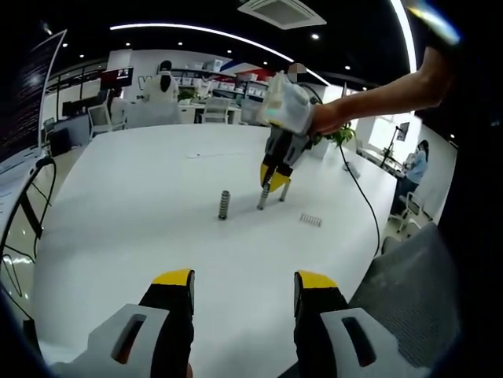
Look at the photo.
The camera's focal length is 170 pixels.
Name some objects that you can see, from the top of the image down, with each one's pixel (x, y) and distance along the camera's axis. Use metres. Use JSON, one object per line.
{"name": "green potted plant", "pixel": [185, 95], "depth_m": 2.863}
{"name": "gray mesh chair", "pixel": [250, 107], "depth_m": 2.290}
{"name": "white office chair", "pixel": [216, 109], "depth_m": 2.762}
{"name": "green potted plant", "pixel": [345, 134], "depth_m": 0.754}

